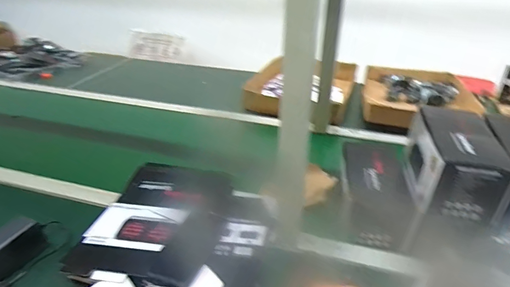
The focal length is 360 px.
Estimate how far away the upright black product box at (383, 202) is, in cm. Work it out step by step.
Endpoints: (373, 143), (385, 250)
True span ≈ 20.0 cm
Span in pixels = √((385 − 373)² + (250 − 143)²) = 108 px
Distance = focal length × true span ÷ span in pixels = 360 × 20.0 ÷ 108 = 66.7 cm
